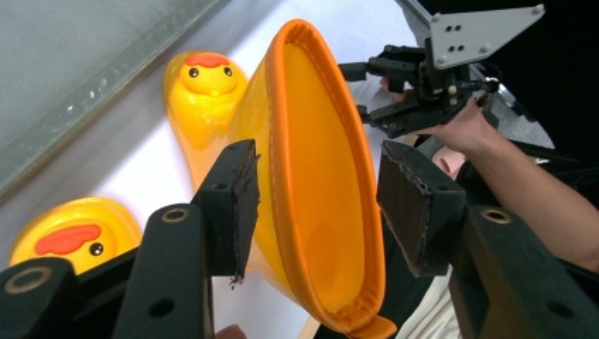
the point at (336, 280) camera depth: 15.1 cm.
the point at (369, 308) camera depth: 13.2 cm.
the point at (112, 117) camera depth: 27.1 cm.
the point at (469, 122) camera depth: 32.7 cm.
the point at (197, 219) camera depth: 7.2 cm.
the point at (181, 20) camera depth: 31.1 cm.
